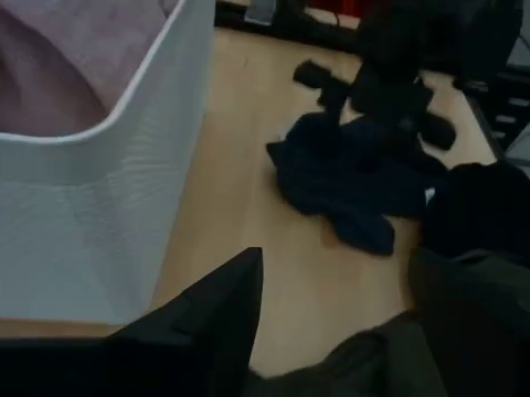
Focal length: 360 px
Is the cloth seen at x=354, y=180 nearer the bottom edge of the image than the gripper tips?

No

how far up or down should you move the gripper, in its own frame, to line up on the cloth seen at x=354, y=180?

Down by 65 mm

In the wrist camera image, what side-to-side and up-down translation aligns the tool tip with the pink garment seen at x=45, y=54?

Left by 175 mm and up by 67 mm

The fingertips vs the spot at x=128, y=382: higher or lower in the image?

Higher

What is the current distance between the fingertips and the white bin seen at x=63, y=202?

Roughly 124 mm

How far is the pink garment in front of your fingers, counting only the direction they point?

Roughly 145 mm

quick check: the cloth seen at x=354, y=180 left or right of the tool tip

Right

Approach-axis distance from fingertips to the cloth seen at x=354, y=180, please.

Roughly 309 mm

